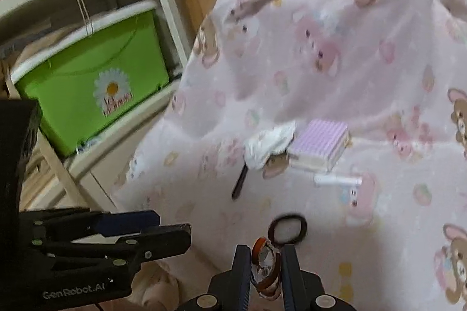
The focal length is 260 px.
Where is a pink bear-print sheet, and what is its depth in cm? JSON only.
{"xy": [351, 35], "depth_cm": 23.2}
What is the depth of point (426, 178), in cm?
24.4
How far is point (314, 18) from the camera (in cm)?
23.8
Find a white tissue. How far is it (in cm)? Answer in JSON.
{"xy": [273, 141], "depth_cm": 31.9}
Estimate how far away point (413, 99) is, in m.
0.25
